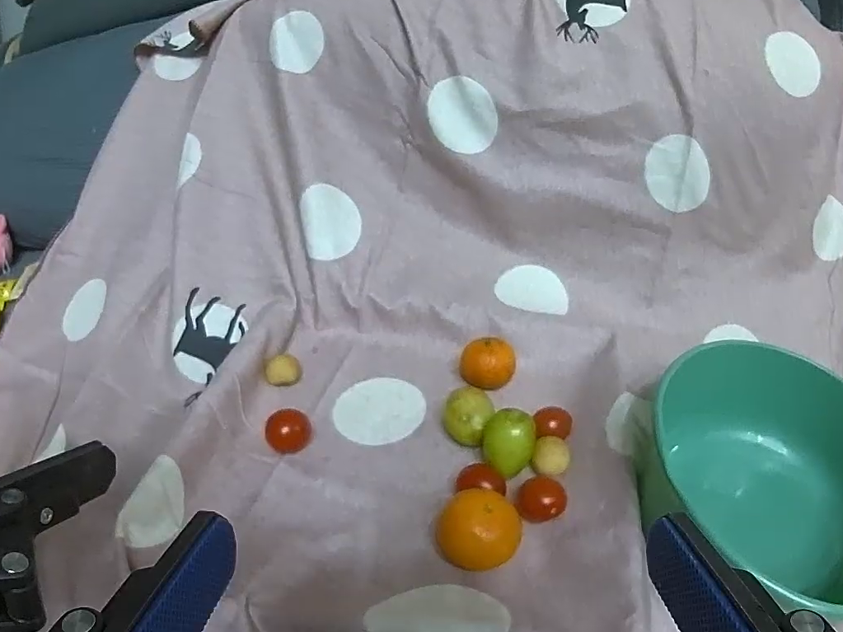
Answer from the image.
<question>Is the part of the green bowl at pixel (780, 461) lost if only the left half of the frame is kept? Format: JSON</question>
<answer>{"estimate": "yes"}</answer>
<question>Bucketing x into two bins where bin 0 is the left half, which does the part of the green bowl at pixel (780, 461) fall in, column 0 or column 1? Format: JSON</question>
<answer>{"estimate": "column 1"}</answer>
